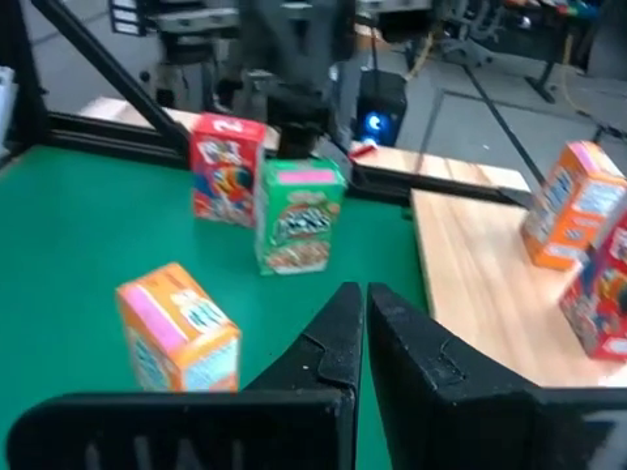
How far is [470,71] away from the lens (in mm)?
4248

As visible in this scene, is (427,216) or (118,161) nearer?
(427,216)

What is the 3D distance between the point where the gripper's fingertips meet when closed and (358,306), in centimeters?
2.0

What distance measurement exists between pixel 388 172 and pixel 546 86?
14.227 feet

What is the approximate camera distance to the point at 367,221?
1.876 ft

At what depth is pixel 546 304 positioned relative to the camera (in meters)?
0.42

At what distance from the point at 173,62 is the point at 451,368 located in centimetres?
28.8

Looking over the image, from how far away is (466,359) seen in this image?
0.217ft

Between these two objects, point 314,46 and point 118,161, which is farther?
point 118,161

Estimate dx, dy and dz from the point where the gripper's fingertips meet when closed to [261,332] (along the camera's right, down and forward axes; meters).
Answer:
(-0.063, 0.073, 0.296)

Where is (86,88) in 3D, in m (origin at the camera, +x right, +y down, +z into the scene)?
(-1.149, -0.747, 2.200)

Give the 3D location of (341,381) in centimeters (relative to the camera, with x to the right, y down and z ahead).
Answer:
(0.4, 2.1, 6.1)

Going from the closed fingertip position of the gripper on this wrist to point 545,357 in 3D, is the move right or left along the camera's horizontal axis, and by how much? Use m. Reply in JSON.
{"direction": "right", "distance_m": 0.192}

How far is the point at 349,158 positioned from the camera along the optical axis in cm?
63.9

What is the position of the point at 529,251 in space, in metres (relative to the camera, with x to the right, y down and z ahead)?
(0.252, 0.019, 0.486)

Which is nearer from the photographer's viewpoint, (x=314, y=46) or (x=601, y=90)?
(x=314, y=46)

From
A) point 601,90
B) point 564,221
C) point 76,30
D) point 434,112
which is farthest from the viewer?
point 601,90

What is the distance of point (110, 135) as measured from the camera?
0.63 meters

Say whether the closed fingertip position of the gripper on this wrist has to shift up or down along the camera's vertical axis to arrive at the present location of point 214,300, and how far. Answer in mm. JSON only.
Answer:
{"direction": "down", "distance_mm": 47}

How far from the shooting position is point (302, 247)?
0.45 meters

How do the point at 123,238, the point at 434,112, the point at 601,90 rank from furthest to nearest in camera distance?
the point at 601,90, the point at 434,112, the point at 123,238

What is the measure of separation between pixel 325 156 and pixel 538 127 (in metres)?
3.31

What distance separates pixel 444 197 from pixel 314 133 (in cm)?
19.4

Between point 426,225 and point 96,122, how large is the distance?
50.1 cm

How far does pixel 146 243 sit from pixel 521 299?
40.4 cm

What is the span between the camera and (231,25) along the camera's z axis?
0.27m

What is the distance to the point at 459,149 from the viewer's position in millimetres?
2767
